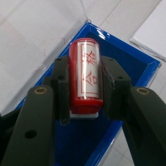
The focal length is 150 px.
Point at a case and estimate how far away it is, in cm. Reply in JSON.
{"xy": [135, 70], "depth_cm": 13.8}
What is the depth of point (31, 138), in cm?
5.1
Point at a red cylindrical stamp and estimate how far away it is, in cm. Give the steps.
Position in the image: (85, 76)
Opposite edges: (84, 38), (86, 115)
Apparent span = sqrt((86 - 84)^2 + (115 - 38)^2) = 77 px
Physical span: about 5.5 cm
Distance from the camera = focal length * physical span / apparent span = 150 * 5.5 / 77 = 10.7 cm
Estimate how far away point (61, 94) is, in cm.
8.5
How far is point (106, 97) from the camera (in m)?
0.092
